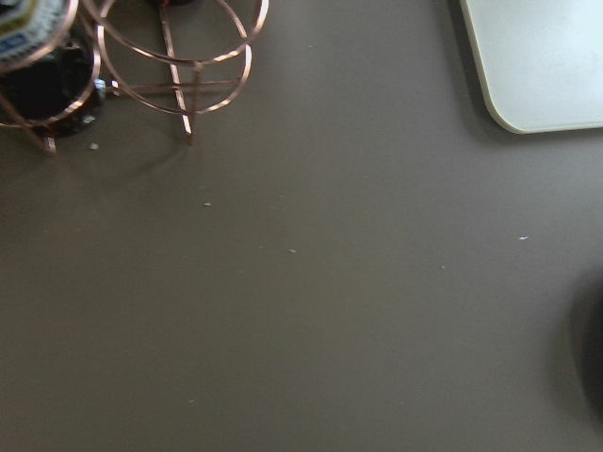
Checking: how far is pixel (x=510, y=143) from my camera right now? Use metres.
0.399 metres
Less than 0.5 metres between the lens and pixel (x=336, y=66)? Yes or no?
yes
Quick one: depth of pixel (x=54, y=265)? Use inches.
10.9 inches
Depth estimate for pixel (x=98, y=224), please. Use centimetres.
28.8 centimetres
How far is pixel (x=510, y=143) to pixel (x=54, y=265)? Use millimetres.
381 millimetres
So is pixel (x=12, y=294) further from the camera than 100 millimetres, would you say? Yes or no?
yes
